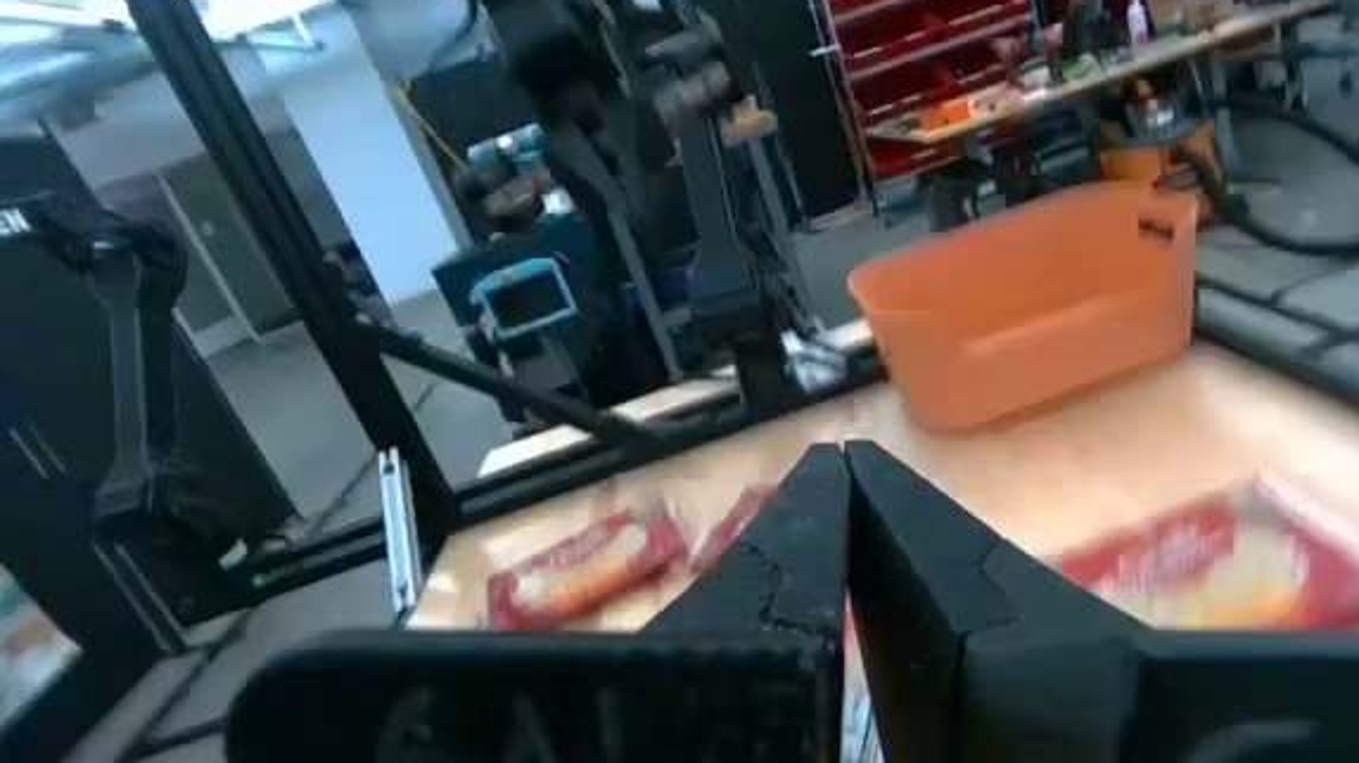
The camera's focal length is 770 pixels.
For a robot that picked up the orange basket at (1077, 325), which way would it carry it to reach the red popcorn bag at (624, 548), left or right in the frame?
left

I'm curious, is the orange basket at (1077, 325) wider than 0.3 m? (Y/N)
N

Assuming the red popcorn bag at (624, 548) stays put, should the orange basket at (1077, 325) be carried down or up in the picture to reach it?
down

